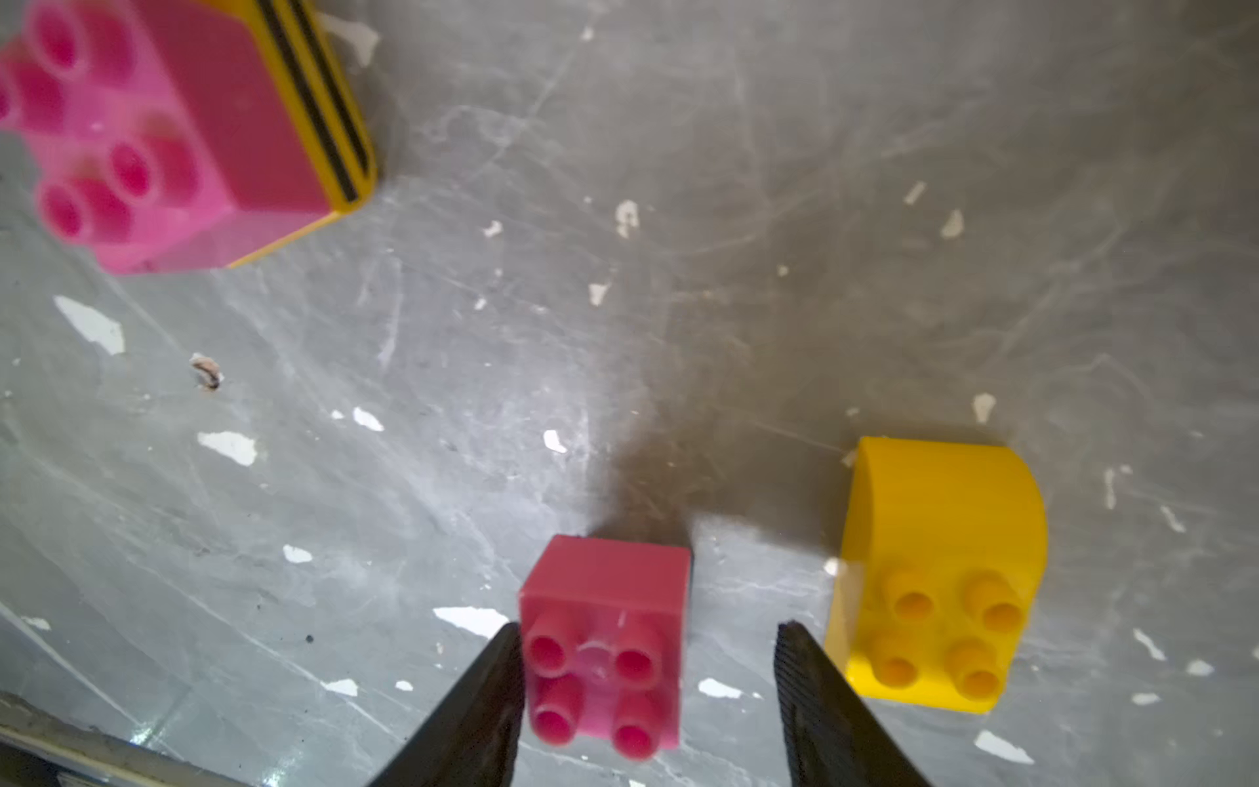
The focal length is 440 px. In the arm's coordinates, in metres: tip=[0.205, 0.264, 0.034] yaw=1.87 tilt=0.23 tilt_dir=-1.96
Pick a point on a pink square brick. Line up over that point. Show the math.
Pink square brick: at (605, 591)
Spot straight below the gripper: (647, 648)
Gap right in the image ≈ -0.008 m
Gap up in the image ≈ 0.014 m
Image right, in the arm's axes = (cos(yaw), sin(yaw)) = (cos(1.87), sin(1.87)) = (-0.295, 0.956)
Image up, in the arm's axes = (-sin(yaw), cos(yaw)) = (-0.956, -0.295)
Move = gap right * image right + gap up * image up = -0.008 * (-0.295, 0.956) + 0.014 * (-0.956, -0.295) = (-0.011, -0.012) m
New position = tip + move = (0.205, 0.264) + (-0.011, -0.012) = (0.194, 0.252) m
Length of the move = sqrt((-0.011)^2 + (-0.012)^2) = 0.016 m
Already lined up (within 0.02 m)? 0.016 < 0.02, so yes
